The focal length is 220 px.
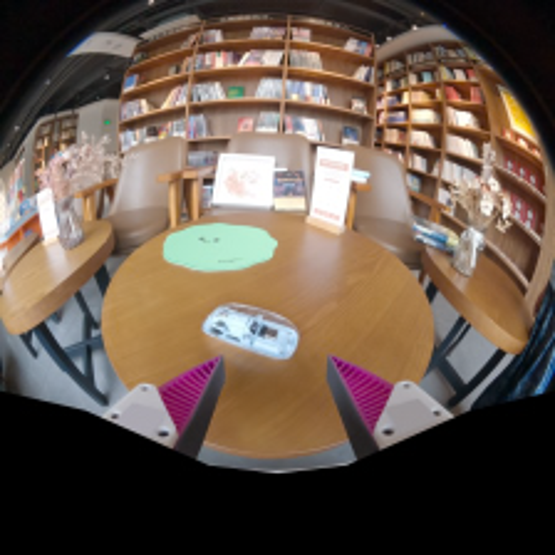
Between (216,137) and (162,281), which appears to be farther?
(216,137)

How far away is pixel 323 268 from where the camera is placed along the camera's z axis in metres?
0.395

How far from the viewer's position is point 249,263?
15.33 inches

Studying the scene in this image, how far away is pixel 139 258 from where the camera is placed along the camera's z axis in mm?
379

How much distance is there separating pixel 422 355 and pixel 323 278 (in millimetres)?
209

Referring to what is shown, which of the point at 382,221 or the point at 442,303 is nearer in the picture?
the point at 382,221

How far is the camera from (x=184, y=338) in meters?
0.240

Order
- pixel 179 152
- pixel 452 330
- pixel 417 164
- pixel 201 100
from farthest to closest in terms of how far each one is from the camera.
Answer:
pixel 417 164
pixel 201 100
pixel 179 152
pixel 452 330

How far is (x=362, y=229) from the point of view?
89.7 centimetres

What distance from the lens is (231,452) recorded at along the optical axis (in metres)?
0.141

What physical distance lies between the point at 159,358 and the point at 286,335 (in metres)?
0.151

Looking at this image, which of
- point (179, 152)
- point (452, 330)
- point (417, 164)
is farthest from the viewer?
point (417, 164)

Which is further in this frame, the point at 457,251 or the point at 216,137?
the point at 216,137

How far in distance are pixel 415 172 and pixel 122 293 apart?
356.3cm

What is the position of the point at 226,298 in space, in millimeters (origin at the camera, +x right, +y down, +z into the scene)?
(-74, 31, 307)

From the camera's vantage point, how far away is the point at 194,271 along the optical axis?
1.177 ft

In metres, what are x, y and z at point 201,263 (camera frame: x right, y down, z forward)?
(-0.137, -0.023, 0.376)

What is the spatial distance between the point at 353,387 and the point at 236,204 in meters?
1.015

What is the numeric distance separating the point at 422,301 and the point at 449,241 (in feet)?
1.380

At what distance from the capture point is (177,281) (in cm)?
33.0

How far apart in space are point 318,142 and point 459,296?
1.858 metres

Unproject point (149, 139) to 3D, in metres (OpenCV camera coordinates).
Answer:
(-1.314, -1.405, 1.583)

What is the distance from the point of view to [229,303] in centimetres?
30.0
